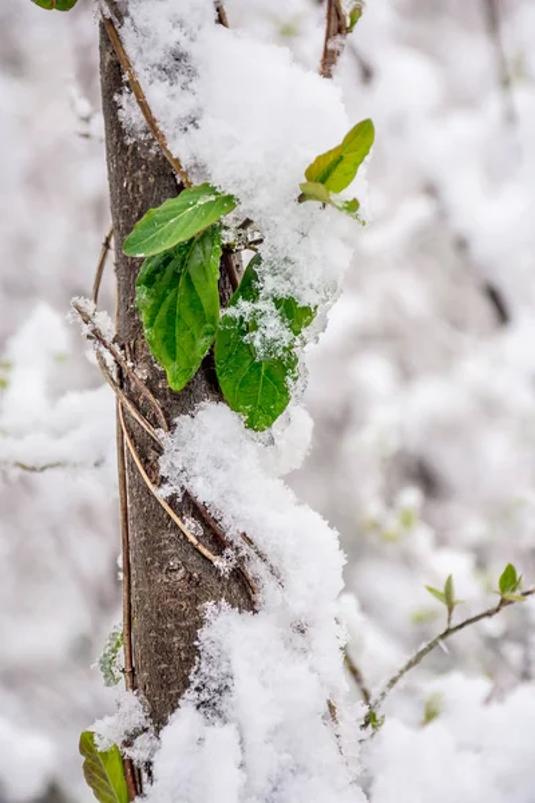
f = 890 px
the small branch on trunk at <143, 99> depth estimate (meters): 0.367
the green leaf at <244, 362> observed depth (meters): 0.352
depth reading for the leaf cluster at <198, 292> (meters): 0.347
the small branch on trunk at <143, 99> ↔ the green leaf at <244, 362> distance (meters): 0.118
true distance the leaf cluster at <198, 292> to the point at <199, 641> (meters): 0.137
